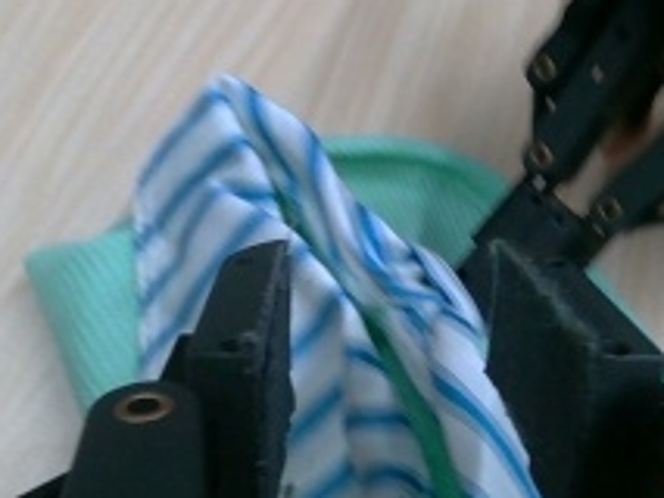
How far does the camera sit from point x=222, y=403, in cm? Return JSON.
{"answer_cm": 7.3}
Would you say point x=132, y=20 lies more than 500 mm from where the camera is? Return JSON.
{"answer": false}
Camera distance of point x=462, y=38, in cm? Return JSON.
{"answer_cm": 27.9}
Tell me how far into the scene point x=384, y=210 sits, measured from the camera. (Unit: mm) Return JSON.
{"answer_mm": 226}
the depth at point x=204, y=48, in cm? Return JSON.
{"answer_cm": 26.2}
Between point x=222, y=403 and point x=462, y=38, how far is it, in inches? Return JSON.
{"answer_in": 9.4}
